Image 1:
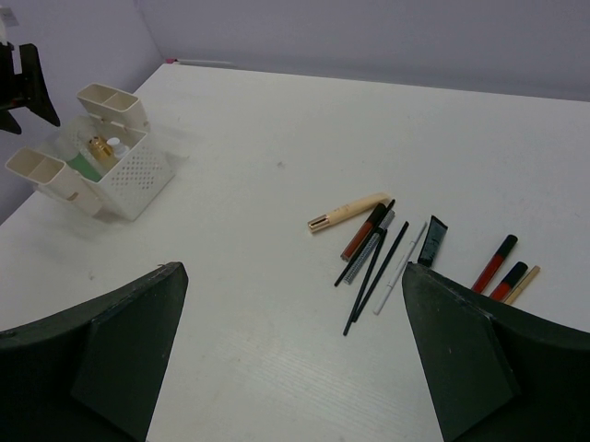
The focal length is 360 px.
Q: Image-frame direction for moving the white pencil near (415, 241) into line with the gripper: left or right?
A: left
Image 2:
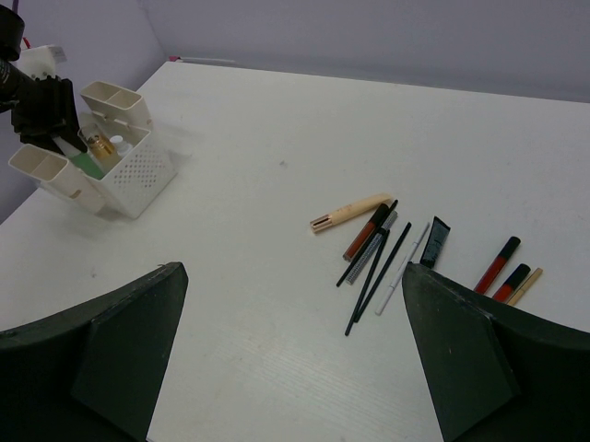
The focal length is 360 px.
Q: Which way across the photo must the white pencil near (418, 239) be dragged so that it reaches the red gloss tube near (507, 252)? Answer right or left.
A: right
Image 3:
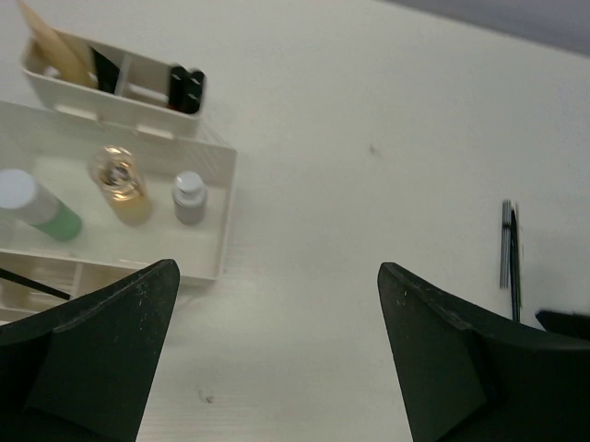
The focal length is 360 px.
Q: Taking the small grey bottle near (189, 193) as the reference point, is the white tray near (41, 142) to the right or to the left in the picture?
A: left
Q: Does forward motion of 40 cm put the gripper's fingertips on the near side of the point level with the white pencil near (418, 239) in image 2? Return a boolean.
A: false
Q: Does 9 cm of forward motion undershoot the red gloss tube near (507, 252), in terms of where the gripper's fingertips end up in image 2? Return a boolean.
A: true
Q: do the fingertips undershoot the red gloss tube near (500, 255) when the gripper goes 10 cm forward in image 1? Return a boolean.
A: true
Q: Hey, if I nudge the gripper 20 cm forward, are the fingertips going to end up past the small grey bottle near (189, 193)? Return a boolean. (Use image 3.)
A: true
